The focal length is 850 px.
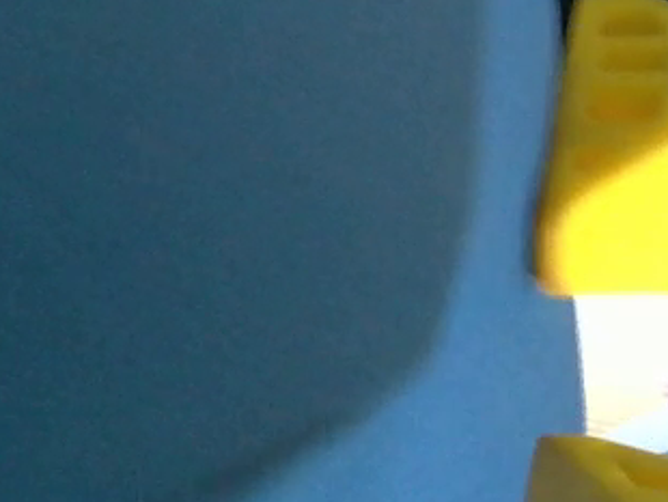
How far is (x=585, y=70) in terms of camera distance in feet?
0.472

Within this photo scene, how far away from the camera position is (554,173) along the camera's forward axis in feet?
0.432

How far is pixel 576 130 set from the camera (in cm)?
13.3

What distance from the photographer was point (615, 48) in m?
0.151
